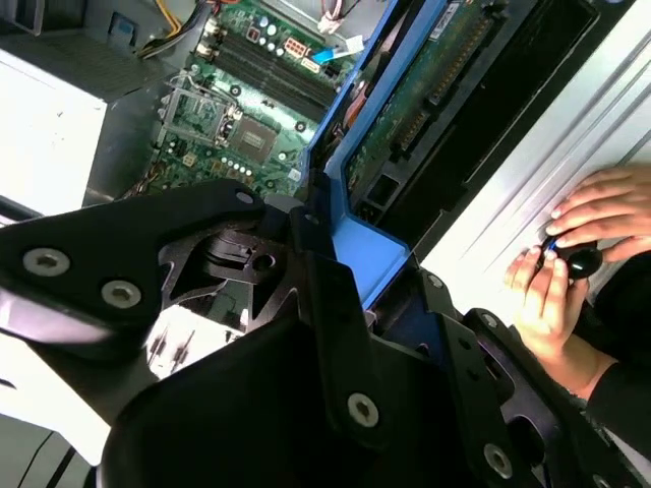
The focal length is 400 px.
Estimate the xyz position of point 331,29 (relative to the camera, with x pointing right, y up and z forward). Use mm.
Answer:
(7, 200, 377)

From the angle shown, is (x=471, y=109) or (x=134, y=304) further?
(x=471, y=109)

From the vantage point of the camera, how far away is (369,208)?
0.444 ft

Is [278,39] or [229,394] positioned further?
[278,39]

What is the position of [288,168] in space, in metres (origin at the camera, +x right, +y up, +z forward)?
(-0.040, 0.082, 0.447)

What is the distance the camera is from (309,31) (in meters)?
0.382

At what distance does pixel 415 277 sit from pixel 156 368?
2.031 ft

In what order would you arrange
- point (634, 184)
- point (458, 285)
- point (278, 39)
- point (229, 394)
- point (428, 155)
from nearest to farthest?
point (229, 394) < point (428, 155) < point (278, 39) < point (634, 184) < point (458, 285)

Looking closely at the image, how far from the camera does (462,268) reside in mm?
528

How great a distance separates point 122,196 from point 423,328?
0.397m

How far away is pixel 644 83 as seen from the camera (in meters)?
0.407

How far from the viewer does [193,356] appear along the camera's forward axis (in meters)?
0.616

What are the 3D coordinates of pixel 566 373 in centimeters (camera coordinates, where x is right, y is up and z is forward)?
(36.1, -19.7, 59.5)

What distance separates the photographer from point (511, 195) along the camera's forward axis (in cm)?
47.5

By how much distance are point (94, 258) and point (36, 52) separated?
30.2 cm

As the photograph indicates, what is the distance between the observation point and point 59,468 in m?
1.140

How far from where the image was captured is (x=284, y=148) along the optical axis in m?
0.436

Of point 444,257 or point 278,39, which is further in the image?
point 444,257

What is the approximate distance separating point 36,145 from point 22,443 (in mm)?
1296

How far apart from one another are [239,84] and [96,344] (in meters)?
0.384

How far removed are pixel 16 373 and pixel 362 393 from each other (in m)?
0.058

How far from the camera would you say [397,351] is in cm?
9.1

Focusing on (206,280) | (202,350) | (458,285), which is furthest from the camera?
(202,350)
